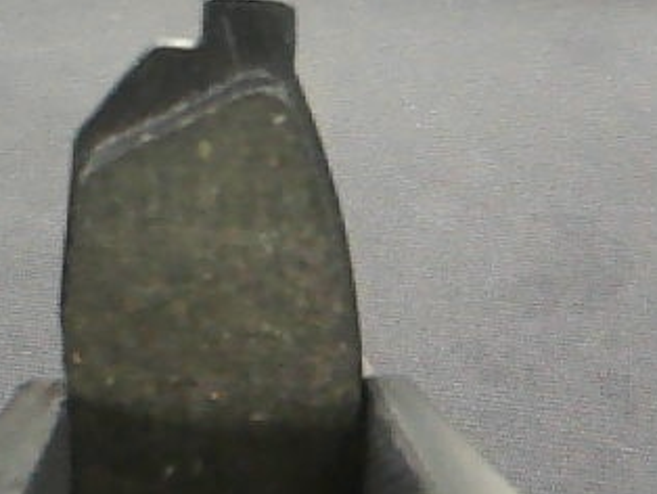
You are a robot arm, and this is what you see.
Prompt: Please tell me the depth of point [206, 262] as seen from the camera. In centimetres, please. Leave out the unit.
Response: 11.4

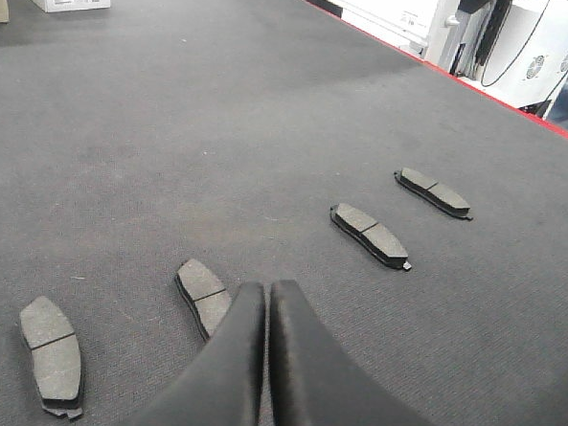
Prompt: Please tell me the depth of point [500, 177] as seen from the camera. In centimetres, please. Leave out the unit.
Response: 69.2

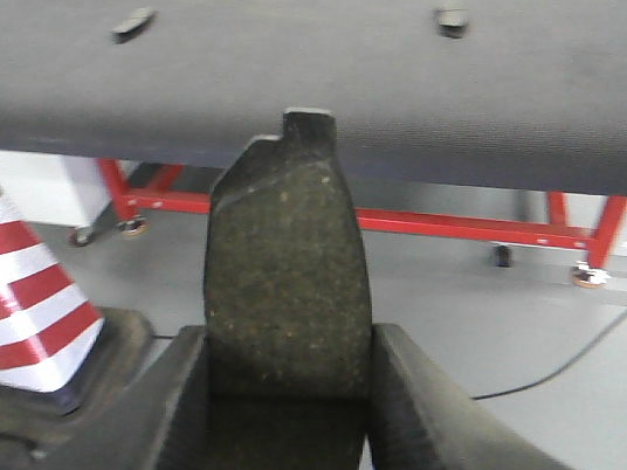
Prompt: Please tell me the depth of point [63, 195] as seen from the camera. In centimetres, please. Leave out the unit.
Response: 160.8

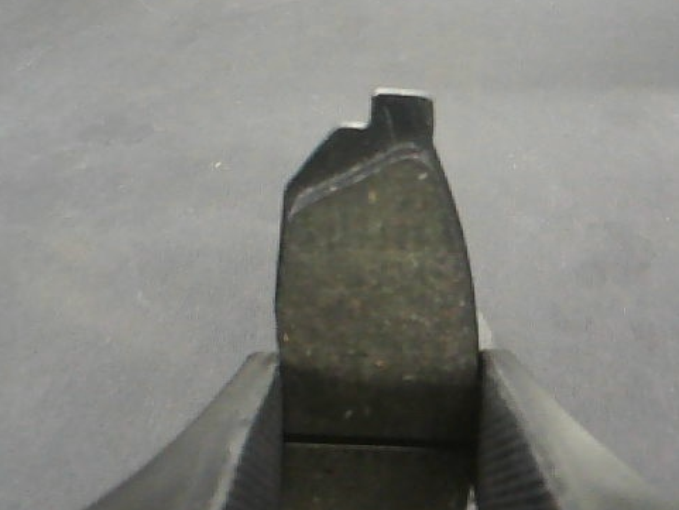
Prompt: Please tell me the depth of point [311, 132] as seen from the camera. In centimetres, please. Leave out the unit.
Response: 59.8

